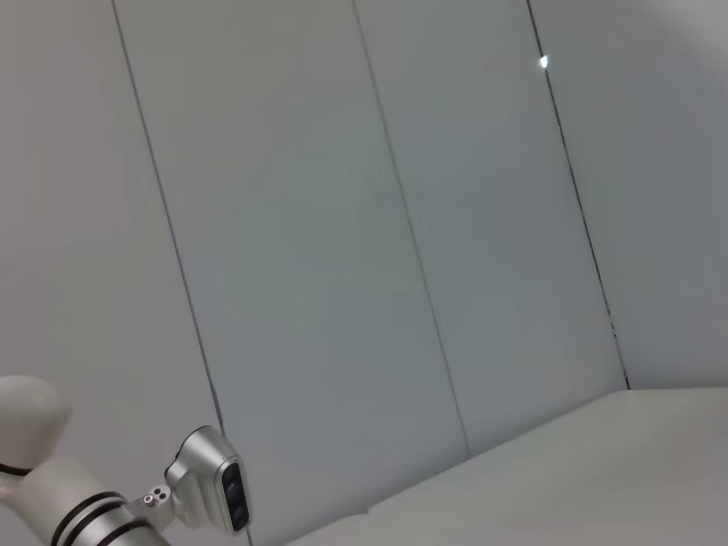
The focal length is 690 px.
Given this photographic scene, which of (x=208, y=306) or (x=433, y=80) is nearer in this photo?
(x=208, y=306)

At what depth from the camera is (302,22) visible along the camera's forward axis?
3.508 feet

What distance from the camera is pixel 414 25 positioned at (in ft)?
3.864

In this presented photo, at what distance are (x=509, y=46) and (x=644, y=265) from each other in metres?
0.468

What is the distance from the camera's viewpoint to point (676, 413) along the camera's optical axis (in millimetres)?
1045

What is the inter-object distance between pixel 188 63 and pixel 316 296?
0.374 m

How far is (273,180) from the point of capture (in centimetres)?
100.6

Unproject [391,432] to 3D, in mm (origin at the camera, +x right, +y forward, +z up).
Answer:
(32, 1040, -238)

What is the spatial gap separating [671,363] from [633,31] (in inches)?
22.16

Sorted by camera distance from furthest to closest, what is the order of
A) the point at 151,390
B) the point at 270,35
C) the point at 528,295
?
the point at 528,295, the point at 270,35, the point at 151,390

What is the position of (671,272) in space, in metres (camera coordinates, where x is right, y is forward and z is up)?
(0.505, 1.166, 0.005)

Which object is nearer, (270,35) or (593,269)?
(270,35)

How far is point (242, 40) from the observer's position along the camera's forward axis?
1017 millimetres

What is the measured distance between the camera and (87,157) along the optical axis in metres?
0.885

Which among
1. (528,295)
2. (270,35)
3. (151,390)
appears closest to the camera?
(151,390)

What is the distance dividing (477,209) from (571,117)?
10.67 inches

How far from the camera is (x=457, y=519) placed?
0.839m

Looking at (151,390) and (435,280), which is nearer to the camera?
(151,390)

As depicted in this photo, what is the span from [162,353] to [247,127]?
0.343 metres

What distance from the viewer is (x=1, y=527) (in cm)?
77.5

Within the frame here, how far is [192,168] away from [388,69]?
1.256ft

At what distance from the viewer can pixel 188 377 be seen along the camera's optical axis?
90.6 centimetres

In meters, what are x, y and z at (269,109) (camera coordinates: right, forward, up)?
(-0.150, 1.020, 0.244)
